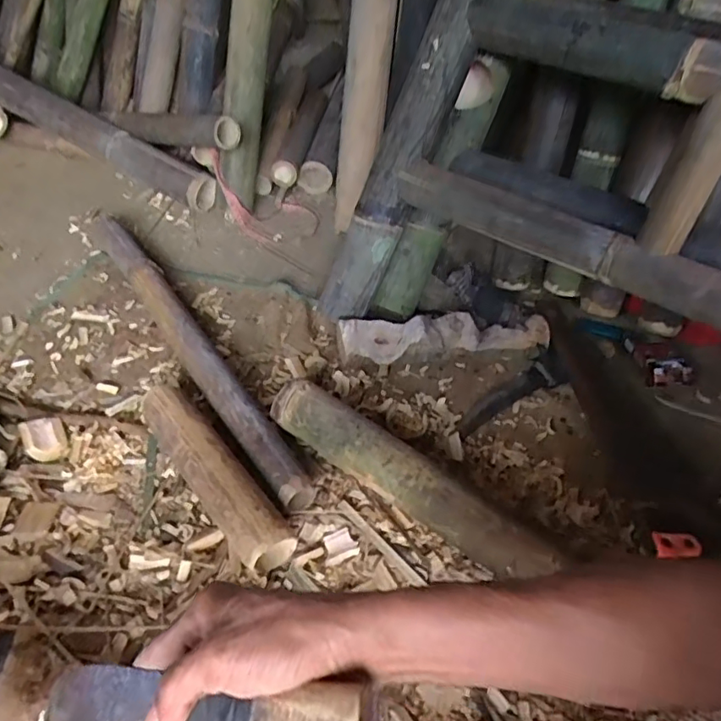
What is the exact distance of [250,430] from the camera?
660 millimetres

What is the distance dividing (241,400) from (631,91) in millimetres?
575

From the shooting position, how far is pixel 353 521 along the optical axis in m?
0.627

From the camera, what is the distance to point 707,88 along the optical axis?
0.601 metres

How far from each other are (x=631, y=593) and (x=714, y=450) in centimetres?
52.9

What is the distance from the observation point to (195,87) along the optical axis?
110.4 centimetres

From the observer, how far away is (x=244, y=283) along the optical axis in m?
0.929

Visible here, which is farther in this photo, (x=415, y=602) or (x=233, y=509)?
(x=233, y=509)

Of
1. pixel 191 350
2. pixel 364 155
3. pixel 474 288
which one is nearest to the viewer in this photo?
pixel 191 350

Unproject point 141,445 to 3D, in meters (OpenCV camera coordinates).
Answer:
(-0.260, 0.101, 0.684)

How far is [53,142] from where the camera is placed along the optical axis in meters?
1.169

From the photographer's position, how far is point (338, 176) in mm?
1039

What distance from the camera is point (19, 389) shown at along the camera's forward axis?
745mm

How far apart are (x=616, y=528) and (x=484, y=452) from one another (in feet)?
0.553

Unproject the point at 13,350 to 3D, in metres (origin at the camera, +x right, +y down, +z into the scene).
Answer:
(-0.481, -0.013, 0.795)

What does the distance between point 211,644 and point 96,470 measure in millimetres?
412

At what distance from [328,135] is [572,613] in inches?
42.17

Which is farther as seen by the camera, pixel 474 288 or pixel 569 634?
pixel 474 288

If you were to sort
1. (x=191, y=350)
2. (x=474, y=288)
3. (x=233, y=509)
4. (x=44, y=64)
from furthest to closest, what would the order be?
(x=44, y=64), (x=474, y=288), (x=191, y=350), (x=233, y=509)

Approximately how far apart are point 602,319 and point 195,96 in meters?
0.859

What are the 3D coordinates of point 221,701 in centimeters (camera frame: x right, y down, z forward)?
(-7.4, 18.2, 30.7)

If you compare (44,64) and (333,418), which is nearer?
(333,418)

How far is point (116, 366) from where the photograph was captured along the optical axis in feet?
2.578
